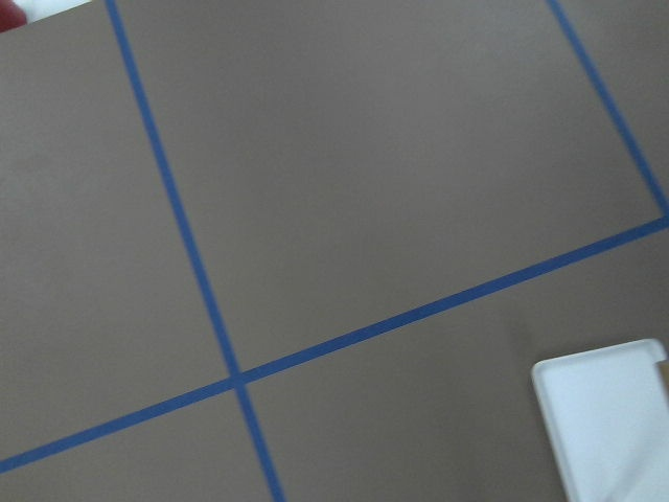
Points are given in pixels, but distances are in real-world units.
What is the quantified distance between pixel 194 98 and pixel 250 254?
162mm

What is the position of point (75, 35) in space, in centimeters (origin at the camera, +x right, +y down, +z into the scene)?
(-25.6, -21.6, 47.7)

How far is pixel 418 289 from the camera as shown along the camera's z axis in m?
0.423

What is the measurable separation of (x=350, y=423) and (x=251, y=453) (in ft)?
0.278

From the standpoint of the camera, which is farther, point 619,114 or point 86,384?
point 619,114

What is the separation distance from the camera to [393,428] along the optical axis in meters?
0.401

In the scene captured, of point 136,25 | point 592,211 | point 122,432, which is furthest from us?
point 136,25

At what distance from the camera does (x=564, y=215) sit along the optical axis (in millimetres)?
434

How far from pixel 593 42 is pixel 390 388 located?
0.382 m

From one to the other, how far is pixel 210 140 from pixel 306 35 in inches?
5.55

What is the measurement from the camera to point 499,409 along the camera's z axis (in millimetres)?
402

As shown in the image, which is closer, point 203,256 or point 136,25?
point 203,256

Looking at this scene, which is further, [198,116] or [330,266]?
[198,116]

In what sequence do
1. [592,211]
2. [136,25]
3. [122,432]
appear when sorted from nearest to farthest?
[122,432]
[592,211]
[136,25]

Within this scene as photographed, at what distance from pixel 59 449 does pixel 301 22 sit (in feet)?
1.448

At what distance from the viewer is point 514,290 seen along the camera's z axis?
0.421 m

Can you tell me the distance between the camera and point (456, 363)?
410 mm

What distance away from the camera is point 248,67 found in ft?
1.534

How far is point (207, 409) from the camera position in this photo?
0.405 m

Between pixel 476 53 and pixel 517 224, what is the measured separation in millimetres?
172

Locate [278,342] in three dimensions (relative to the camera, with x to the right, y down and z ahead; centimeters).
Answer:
(-4.8, 7.6, 41.5)

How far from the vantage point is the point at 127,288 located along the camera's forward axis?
0.426 meters

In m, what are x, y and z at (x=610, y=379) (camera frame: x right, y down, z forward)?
(0.230, 0.104, 0.404)
